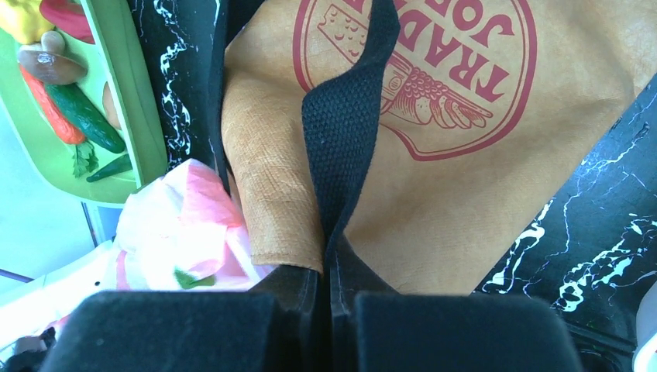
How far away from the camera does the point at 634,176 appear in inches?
12.30

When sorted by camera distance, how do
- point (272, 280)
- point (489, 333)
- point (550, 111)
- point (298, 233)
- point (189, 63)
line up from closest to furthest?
point (489, 333) < point (272, 280) < point (298, 233) < point (550, 111) < point (189, 63)

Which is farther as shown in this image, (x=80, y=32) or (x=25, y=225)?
(x=25, y=225)

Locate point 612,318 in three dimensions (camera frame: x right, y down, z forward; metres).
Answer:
(0.320, 0.146, 0.375)

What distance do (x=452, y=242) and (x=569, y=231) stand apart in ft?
0.85

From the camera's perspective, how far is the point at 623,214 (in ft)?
1.08

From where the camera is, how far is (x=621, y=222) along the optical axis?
1.090ft

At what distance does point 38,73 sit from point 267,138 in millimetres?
568

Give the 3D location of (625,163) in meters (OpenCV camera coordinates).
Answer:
(0.278, -0.025, 0.311)

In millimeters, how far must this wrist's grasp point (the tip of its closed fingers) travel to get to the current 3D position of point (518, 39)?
208

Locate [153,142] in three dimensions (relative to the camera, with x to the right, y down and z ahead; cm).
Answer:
(-26.8, -7.2, 51.0)

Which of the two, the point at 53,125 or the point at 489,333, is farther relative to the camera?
the point at 53,125

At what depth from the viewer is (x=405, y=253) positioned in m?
0.17

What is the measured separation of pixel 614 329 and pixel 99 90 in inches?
31.25

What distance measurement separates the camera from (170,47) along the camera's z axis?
461 mm

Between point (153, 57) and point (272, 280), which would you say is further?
point (153, 57)

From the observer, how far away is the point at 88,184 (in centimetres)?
59.9

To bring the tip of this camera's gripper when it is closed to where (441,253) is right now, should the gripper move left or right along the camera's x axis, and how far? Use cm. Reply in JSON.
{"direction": "right", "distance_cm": 6.1}

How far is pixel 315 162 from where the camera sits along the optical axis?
0.12m

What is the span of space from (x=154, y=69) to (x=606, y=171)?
57.2cm

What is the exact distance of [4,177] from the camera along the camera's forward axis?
584 mm

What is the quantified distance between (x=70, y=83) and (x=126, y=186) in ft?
0.60

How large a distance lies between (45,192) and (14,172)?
2.64 inches

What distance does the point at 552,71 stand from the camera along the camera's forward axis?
0.787 feet

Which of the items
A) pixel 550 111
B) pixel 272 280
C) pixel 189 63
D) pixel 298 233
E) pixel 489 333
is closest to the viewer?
pixel 489 333

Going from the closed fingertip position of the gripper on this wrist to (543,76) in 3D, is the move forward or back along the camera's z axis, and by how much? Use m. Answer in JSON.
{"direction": "forward", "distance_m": 0.091}

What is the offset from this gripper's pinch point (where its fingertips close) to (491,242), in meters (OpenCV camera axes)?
(0.094, 0.011, 0.040)
